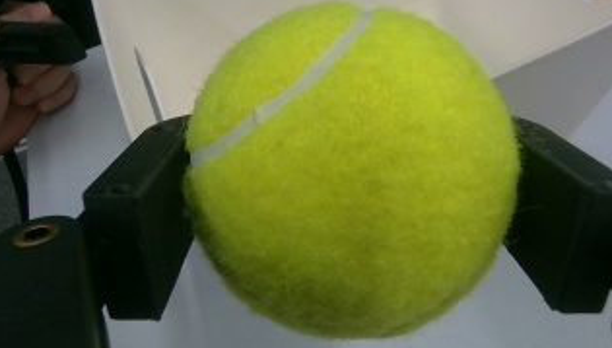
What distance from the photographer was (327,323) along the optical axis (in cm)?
7.8

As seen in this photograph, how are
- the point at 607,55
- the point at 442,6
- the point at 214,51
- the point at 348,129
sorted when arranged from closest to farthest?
the point at 348,129 → the point at 607,55 → the point at 214,51 → the point at 442,6

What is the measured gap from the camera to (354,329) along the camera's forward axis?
78 millimetres

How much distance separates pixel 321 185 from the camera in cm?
6.9

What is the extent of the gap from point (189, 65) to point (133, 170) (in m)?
0.23

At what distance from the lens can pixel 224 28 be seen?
0.30m

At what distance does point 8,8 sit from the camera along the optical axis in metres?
0.29

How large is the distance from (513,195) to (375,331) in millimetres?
37

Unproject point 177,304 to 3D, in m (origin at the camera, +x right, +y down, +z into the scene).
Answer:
(-0.080, 0.081, 0.268)

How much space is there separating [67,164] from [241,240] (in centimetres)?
31.0

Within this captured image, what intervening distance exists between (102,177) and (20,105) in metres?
0.33

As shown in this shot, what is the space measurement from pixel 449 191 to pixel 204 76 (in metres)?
0.27

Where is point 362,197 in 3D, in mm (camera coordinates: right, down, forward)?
(9, 4, 69)

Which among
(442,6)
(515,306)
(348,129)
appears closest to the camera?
(348,129)

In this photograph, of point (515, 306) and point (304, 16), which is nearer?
point (304, 16)

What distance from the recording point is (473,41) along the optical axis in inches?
13.23

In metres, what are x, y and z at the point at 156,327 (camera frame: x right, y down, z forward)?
(-0.091, 0.093, 0.262)

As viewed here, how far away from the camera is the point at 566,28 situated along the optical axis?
263 millimetres

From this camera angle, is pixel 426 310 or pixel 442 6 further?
pixel 442 6

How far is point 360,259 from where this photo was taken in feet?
0.23

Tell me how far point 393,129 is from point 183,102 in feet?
0.81

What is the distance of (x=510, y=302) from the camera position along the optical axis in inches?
9.82
